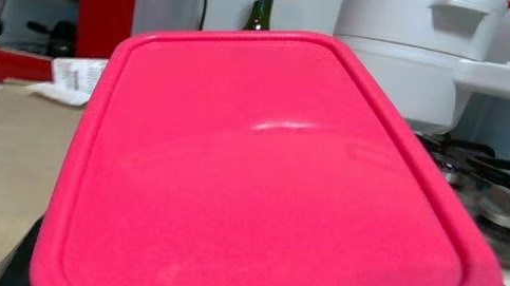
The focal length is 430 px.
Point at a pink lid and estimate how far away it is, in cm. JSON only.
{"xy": [267, 190], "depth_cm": 6.6}
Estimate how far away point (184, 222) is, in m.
0.062
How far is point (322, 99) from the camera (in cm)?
8.2
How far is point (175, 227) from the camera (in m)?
0.062
